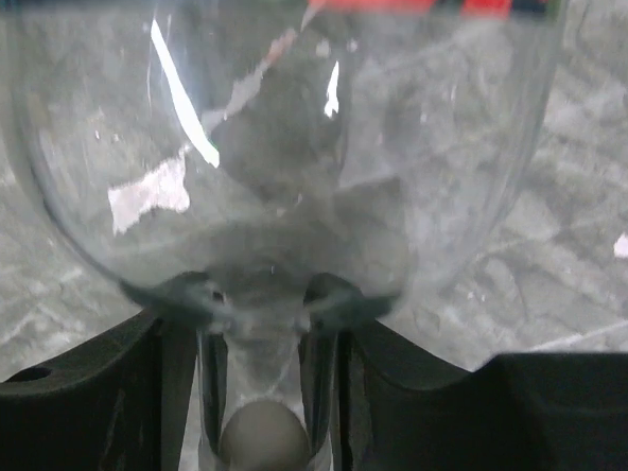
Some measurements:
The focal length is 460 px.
From the viewpoint of this photo, pixel 329,236 is 14.6 centimetres away.
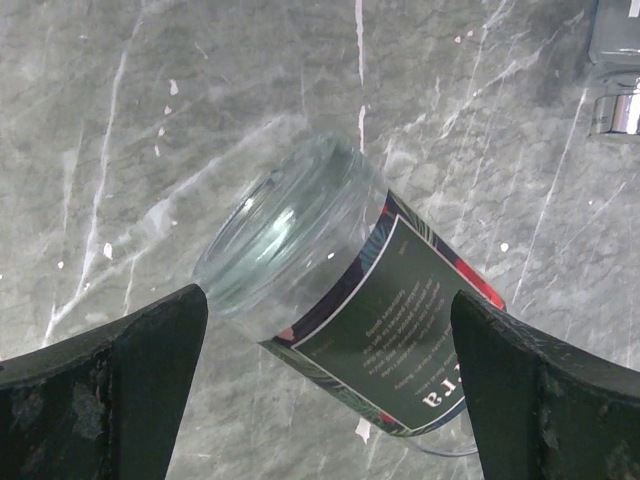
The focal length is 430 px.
From the viewpoint of this photo, pixel 124,352 is 9.6 centimetres away.
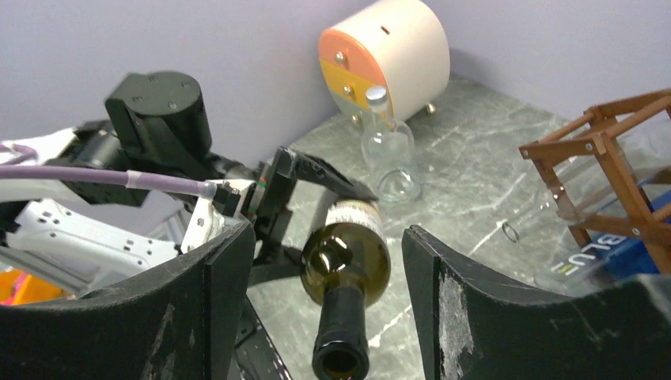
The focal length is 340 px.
From the viewpoint of this photo, pixel 238,358 is 55.3 centimetres away.
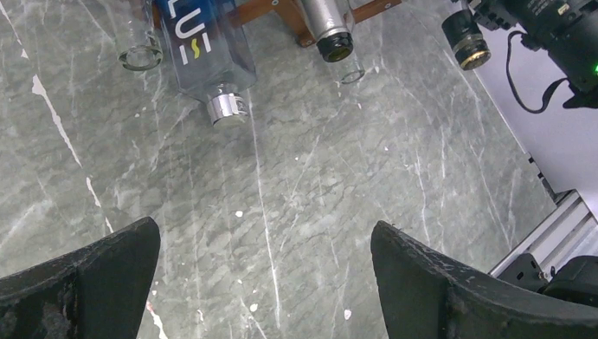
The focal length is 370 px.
From the viewpoint of this photo, pixel 131,159 is 36.0 centimetres away.
